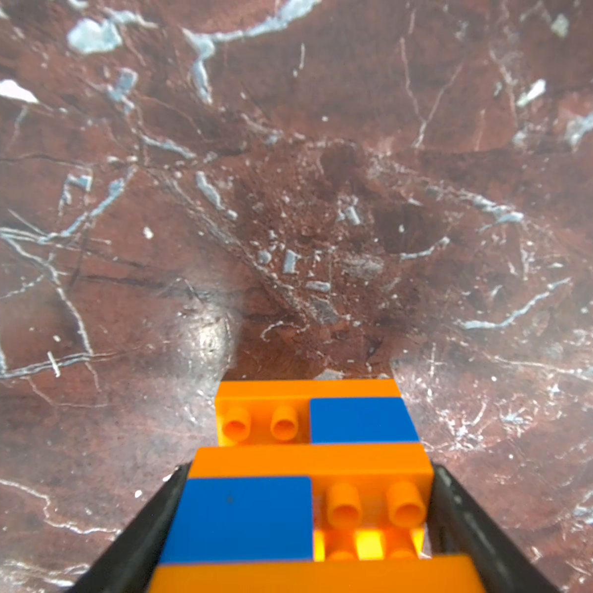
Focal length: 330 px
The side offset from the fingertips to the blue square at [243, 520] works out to 0.6 in to the left.
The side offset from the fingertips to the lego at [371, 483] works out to 0.6 in to the right.
